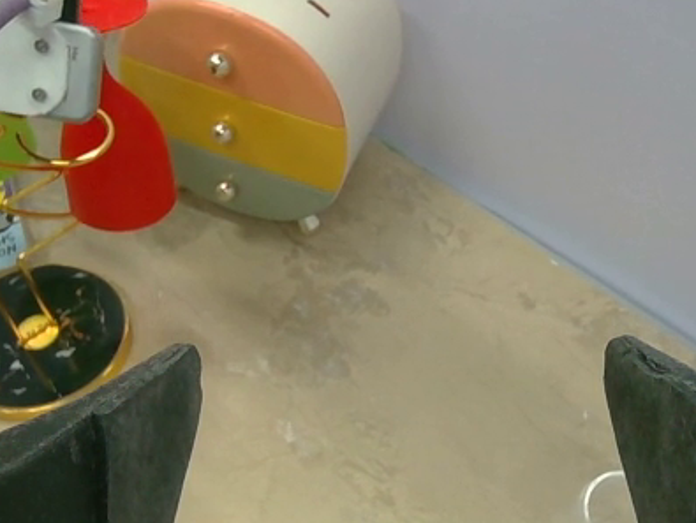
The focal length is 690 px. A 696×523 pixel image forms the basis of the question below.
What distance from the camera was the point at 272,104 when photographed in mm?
614

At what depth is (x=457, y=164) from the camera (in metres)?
0.816

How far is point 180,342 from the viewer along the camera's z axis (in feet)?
2.200

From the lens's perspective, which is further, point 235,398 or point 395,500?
point 235,398

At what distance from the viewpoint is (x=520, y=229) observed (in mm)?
789

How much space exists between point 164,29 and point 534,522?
0.529 meters

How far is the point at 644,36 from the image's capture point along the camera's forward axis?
581mm

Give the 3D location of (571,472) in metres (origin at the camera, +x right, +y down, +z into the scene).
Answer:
(0.205, 0.194, 0.615)

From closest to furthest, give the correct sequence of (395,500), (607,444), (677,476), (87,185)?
(677,476) → (87,185) → (395,500) → (607,444)

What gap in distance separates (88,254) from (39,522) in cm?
67.5

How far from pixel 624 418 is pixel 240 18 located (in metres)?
0.509

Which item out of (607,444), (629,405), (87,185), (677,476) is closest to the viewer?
(677,476)

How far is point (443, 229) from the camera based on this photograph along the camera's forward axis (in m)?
0.781

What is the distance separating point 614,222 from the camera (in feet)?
2.340

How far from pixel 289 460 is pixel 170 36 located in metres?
0.379

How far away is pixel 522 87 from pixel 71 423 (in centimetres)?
66.1

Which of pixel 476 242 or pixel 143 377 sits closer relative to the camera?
pixel 143 377

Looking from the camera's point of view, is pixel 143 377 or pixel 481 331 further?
pixel 481 331

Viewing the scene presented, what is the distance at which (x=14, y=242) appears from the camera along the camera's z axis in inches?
27.51

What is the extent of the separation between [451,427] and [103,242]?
1.317 feet

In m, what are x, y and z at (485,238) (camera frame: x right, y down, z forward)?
(0.157, -0.026, 0.778)

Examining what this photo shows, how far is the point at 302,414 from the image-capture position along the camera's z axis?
24.94 inches

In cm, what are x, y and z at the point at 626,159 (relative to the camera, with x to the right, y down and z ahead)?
(27.4, -10.1, 66.1)
